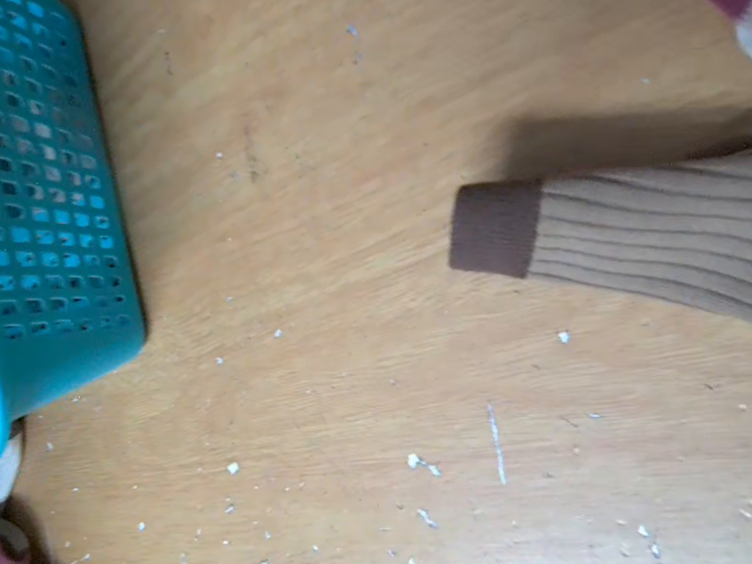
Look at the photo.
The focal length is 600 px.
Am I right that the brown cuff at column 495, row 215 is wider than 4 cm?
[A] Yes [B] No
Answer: [B] No
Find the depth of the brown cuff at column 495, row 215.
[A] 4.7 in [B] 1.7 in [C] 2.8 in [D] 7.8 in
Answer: [D] 7.8 in
